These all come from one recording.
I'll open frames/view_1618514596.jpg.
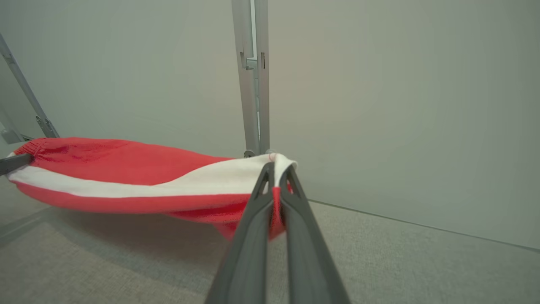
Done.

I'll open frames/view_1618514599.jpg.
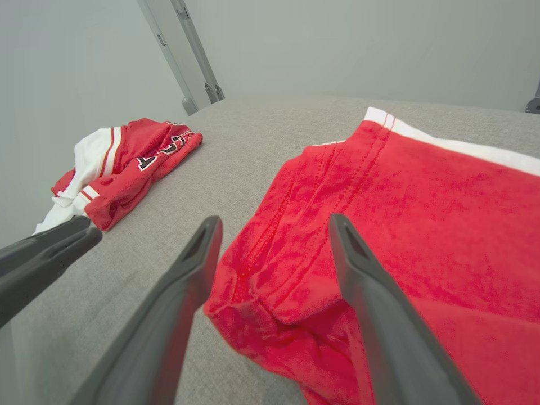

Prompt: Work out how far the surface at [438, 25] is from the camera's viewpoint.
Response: 50.6 cm

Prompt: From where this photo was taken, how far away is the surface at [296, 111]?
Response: 40.7 cm

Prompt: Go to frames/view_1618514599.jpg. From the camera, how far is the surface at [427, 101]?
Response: 60.2 cm

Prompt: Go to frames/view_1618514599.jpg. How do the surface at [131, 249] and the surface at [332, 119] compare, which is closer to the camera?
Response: the surface at [131, 249]

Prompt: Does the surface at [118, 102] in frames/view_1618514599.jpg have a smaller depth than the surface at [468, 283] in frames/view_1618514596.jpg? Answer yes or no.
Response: no

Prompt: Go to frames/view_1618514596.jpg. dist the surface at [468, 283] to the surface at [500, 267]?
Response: 5.8 cm

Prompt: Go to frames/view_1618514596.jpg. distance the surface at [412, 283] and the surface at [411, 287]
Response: 0.6 cm

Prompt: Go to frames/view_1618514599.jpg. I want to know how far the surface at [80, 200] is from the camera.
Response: 33.8 cm

